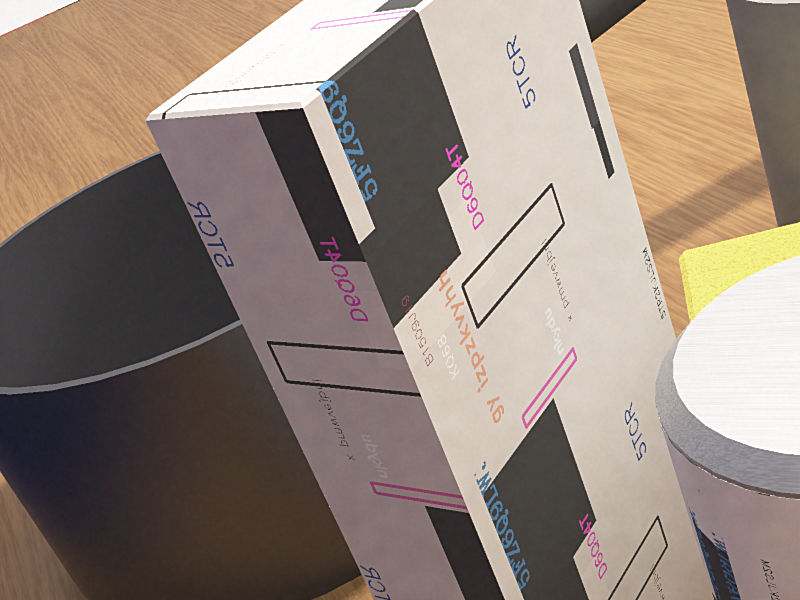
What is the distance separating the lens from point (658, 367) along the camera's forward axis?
30.0 cm

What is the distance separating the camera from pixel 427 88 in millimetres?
227

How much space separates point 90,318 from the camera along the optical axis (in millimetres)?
494

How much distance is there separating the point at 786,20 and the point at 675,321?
0.111 meters

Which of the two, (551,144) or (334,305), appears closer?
(334,305)

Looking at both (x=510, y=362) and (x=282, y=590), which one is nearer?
(x=510, y=362)

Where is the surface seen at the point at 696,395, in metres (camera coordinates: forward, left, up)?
(0.207, -0.048, -0.015)

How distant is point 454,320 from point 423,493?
0.115ft

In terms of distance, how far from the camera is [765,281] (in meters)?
0.228

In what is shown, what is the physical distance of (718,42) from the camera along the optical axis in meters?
0.647

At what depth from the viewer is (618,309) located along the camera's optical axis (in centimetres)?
28.4

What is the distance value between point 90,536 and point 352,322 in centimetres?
19.3

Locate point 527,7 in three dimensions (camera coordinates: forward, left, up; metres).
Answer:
(0.251, -0.025, 0.057)

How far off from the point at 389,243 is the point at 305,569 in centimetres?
18.9

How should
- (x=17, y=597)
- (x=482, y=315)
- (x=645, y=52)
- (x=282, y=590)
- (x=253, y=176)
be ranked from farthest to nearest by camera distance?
(x=645, y=52), (x=17, y=597), (x=282, y=590), (x=482, y=315), (x=253, y=176)

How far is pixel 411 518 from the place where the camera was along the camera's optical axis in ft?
0.830

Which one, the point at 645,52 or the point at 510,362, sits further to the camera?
the point at 645,52

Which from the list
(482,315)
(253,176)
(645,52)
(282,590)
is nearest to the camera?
(253,176)

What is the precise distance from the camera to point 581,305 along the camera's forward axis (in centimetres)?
27.1

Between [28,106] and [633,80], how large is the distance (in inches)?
21.56

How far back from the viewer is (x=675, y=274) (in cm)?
47.6

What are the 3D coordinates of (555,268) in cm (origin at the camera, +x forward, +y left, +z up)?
(26.2, -3.2, 0.6)

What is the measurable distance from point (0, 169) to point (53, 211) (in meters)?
0.438
